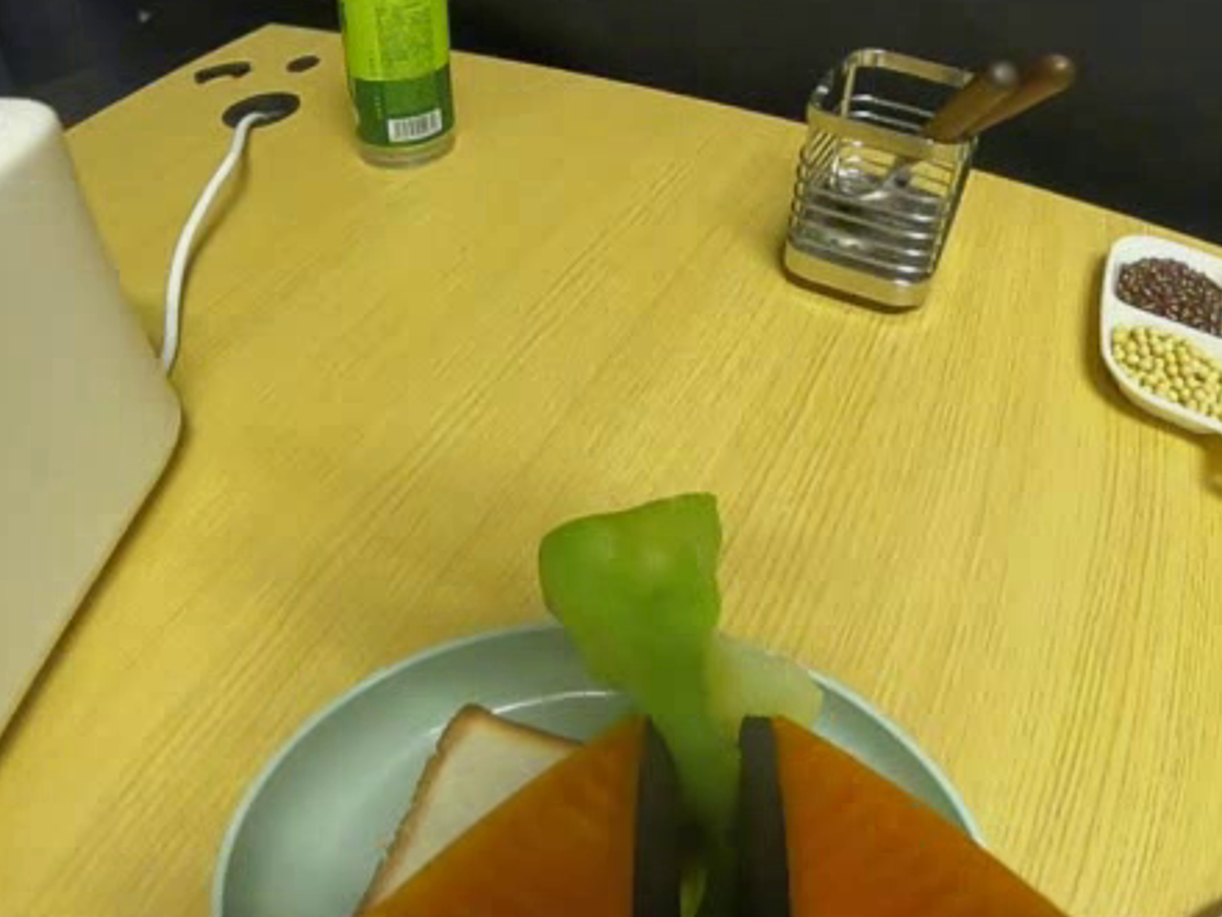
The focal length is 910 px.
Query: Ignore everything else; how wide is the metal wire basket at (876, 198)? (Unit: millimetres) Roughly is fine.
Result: 72
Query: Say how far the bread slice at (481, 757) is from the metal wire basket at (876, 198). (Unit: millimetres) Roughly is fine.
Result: 297
